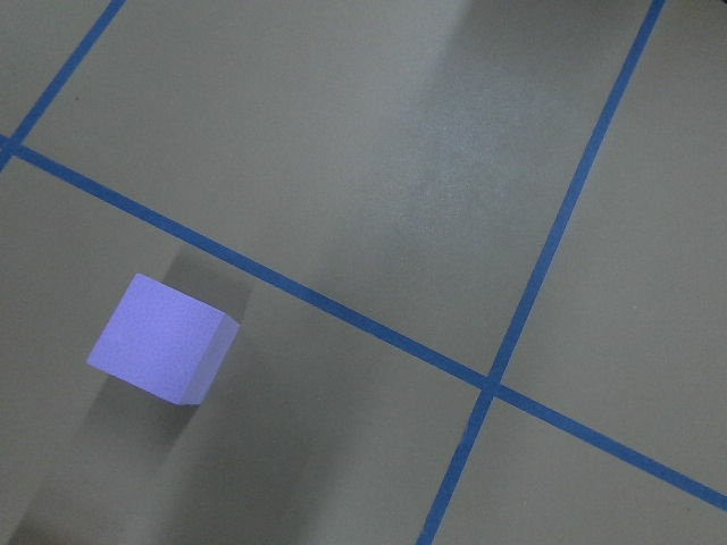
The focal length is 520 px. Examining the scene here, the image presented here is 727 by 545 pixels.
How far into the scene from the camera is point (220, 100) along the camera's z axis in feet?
1.36

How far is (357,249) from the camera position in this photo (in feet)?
1.30

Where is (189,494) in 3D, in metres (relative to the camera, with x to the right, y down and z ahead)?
(-0.117, 0.151, 0.352)

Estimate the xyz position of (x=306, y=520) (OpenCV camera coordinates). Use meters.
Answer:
(-0.039, 0.169, 0.354)

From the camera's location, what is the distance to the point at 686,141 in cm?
43.8

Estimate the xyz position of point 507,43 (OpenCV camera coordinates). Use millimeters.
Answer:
(122, -194, 446)

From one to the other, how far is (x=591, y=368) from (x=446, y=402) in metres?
0.11

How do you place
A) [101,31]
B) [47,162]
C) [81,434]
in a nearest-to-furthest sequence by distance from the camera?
[81,434] → [47,162] → [101,31]

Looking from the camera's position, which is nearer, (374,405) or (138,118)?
(374,405)

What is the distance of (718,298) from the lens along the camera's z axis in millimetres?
410

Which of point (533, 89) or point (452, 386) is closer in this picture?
point (452, 386)

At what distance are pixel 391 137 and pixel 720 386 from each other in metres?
0.32

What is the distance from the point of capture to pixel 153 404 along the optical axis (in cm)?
36.3

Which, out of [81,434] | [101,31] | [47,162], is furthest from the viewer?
[101,31]

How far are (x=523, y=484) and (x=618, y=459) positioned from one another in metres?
0.07

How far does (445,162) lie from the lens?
418 millimetres

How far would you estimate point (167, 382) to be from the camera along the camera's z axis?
1.013 ft

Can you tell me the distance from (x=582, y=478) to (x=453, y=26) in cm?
37.2

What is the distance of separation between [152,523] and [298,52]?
0.37 meters

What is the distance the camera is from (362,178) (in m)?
0.41

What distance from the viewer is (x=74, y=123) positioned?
0.40m

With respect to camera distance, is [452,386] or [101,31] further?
[101,31]

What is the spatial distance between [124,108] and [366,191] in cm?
20.0
